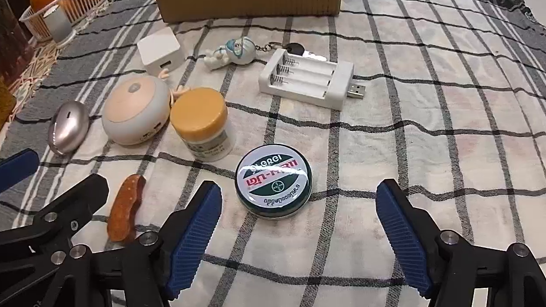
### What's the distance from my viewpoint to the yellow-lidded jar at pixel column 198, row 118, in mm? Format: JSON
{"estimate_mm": 168}

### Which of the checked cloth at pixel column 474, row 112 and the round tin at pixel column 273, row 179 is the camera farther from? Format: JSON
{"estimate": "checked cloth"}

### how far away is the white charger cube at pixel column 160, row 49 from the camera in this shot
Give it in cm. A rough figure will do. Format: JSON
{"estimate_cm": 25}

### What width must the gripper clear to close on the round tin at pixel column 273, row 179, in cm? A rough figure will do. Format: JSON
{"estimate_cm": 5}

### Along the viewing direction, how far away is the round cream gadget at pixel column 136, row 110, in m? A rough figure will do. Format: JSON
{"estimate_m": 0.19}

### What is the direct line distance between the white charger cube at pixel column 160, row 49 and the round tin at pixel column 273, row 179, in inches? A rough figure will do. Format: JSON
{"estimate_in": 7}

